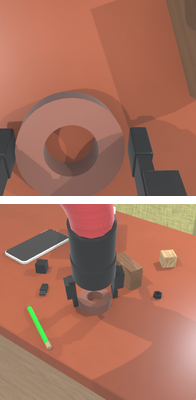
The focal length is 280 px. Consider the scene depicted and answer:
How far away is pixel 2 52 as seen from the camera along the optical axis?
16.1 centimetres

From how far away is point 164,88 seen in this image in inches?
7.06

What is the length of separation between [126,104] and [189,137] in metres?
0.05

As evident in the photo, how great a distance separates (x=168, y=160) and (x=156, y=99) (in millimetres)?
45

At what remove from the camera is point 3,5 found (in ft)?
0.51

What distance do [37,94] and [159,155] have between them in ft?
0.30

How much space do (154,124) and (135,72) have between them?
0.04 m

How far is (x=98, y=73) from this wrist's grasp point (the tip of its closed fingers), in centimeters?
4.4

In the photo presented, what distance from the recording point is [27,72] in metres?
0.17

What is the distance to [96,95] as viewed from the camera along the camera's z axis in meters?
0.17

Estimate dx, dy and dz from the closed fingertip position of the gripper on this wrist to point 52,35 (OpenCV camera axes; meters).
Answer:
(-0.012, -0.062, -0.005)

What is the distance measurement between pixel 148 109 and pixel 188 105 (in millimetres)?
27

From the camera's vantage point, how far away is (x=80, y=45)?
16.6cm

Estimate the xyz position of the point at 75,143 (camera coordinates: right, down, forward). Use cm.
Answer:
(-1.4, 3.0, 18.0)

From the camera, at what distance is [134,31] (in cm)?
16.9

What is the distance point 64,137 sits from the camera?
0.18 meters

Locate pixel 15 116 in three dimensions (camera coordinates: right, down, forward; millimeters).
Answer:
(-51, 11, 170)

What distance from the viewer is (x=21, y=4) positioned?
156 mm

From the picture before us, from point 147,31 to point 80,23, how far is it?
4.1 centimetres

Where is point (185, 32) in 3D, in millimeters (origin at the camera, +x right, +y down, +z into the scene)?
(49, -37, 157)
